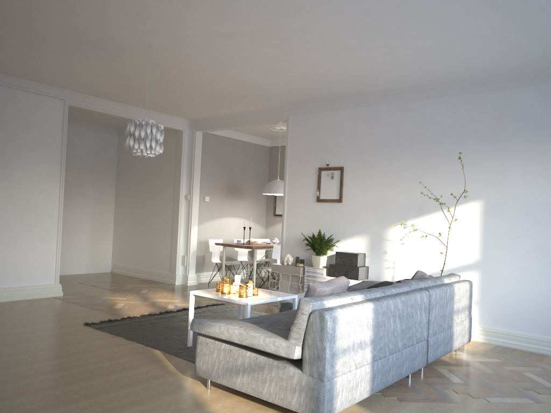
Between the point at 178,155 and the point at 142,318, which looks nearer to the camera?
the point at 142,318

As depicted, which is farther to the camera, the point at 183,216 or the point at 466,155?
the point at 183,216

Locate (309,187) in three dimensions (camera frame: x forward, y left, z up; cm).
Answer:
(654, -46, 37)

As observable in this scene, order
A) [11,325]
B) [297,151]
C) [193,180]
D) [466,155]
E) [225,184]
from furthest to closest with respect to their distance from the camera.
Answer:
[225,184] → [193,180] → [297,151] → [466,155] → [11,325]

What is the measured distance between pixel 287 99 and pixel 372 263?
2.41 m

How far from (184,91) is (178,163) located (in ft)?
6.93

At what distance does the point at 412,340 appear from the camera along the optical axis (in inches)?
139

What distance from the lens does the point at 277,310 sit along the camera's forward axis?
621 cm

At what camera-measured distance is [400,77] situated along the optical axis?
5165 mm

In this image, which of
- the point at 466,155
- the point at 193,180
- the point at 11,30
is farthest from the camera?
the point at 193,180

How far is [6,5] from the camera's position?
3803 millimetres

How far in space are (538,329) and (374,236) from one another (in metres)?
2.00

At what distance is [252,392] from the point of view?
9.66ft

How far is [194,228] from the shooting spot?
8122 millimetres

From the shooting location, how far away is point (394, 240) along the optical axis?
18.8 ft

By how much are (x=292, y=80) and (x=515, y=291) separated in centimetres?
328

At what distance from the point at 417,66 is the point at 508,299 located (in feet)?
8.39

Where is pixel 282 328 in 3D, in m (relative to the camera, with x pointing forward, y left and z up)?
(3.35, -0.05, -0.81)

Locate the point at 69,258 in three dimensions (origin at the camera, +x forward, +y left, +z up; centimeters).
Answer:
(864, 374, -81)

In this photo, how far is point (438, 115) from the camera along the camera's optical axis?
17.8 feet

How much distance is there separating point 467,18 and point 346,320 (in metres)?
2.50

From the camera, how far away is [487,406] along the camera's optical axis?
321 centimetres

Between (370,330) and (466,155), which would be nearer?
(370,330)
